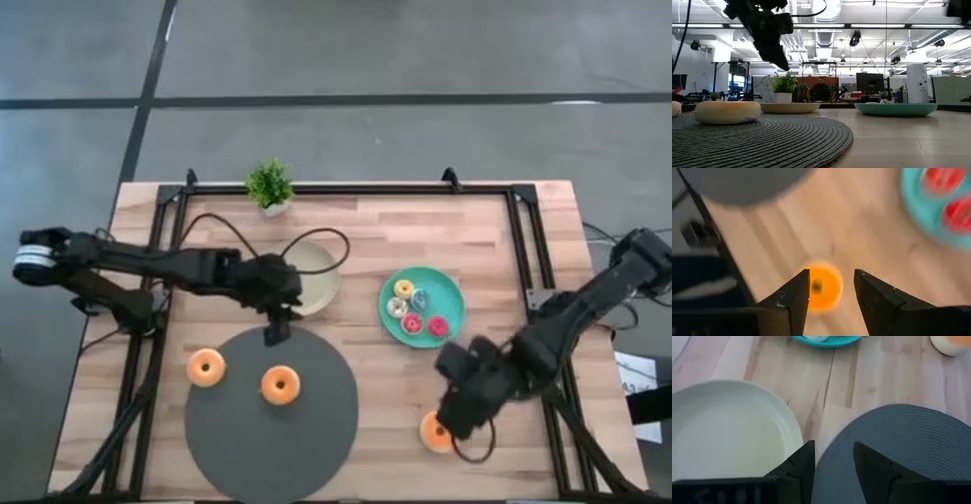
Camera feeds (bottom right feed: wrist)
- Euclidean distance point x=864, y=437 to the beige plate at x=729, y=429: 19.9 centimetres
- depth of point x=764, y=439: 21.3 centimetres
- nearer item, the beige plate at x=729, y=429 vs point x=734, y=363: the beige plate at x=729, y=429
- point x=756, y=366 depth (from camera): 24.4 centimetres
